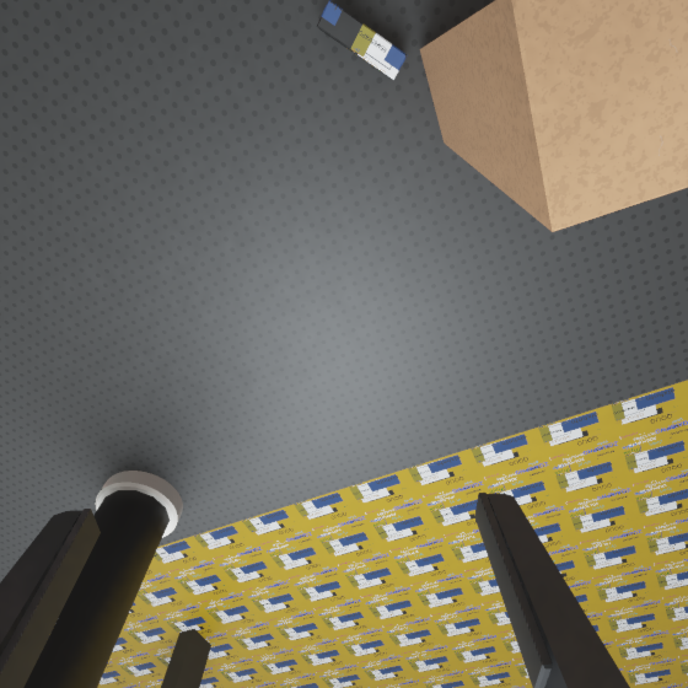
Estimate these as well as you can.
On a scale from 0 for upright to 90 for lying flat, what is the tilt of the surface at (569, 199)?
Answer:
~90 degrees
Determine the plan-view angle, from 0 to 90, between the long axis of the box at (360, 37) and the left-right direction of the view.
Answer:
~31 degrees
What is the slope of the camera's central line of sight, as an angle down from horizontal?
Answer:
~61 degrees
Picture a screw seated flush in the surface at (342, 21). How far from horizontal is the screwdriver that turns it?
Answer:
~90 degrees
